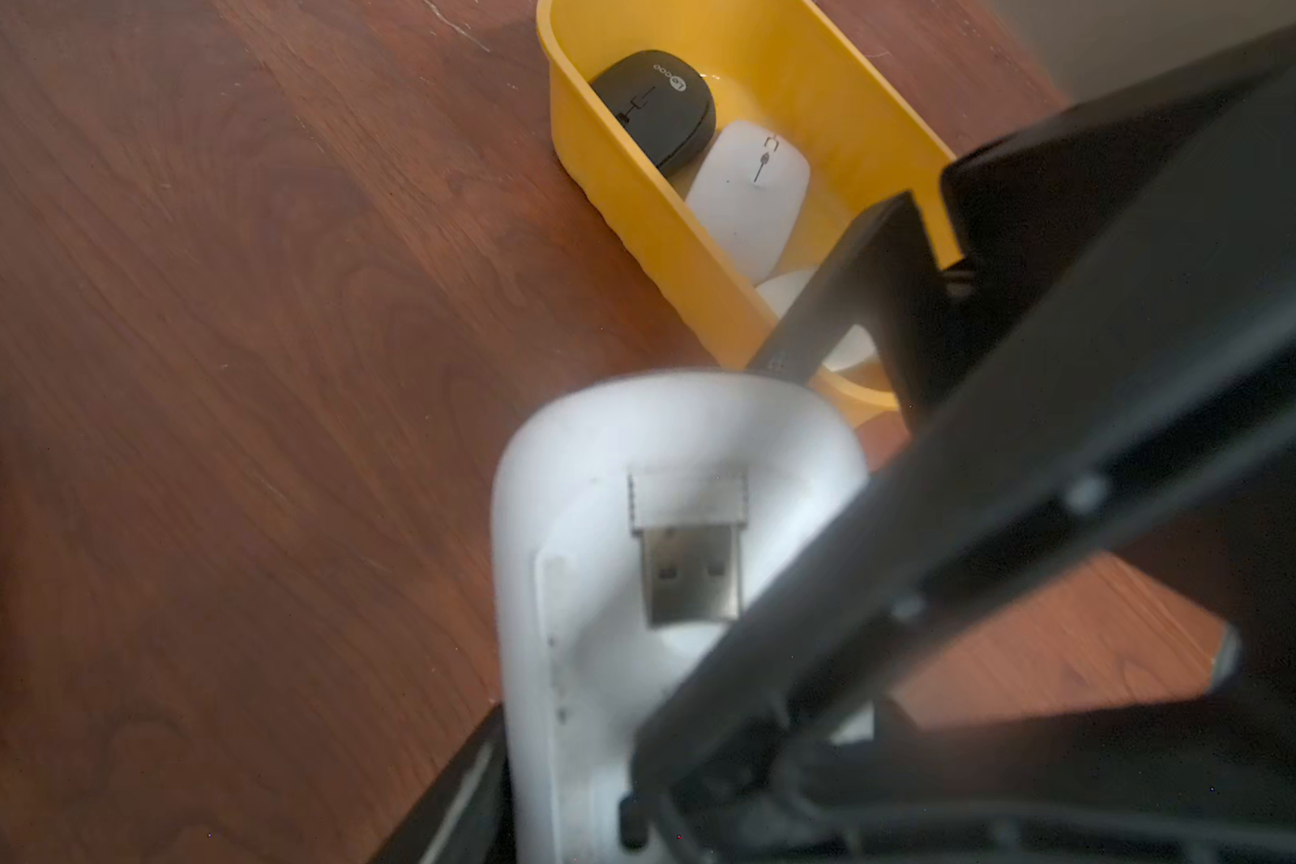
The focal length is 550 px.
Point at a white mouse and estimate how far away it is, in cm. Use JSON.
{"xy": [745, 197], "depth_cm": 29.2}
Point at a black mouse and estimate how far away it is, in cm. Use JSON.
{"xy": [653, 92], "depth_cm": 28.9}
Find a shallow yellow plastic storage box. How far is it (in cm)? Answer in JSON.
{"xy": [702, 4], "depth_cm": 31.7}
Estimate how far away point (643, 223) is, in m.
0.25
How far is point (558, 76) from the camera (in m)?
0.24
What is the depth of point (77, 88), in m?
0.23
